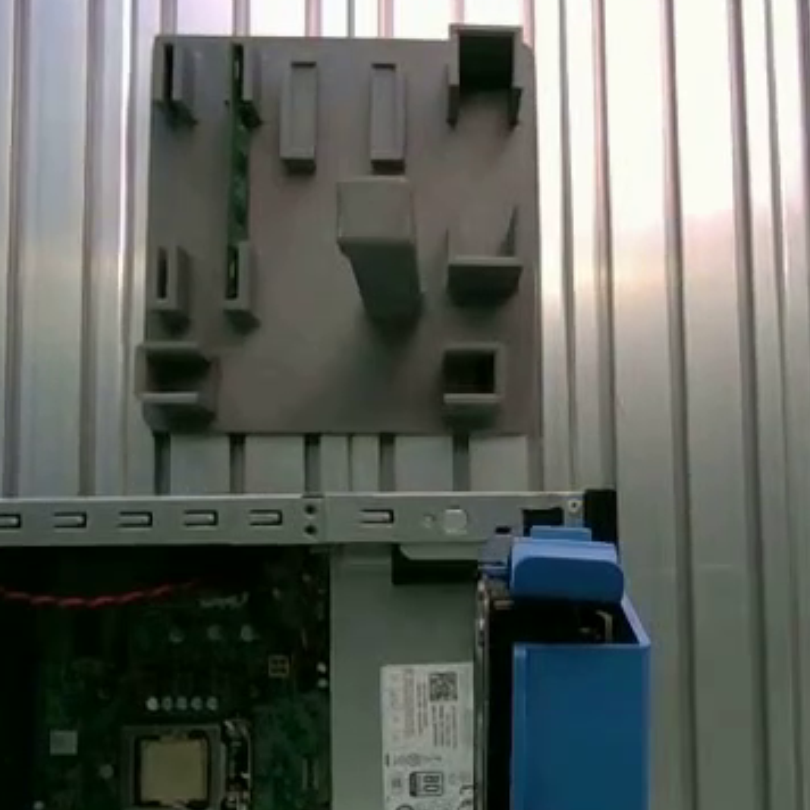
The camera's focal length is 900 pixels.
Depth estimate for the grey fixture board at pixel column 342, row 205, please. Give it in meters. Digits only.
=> 0.344
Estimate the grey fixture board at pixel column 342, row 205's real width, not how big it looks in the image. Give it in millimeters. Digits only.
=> 206
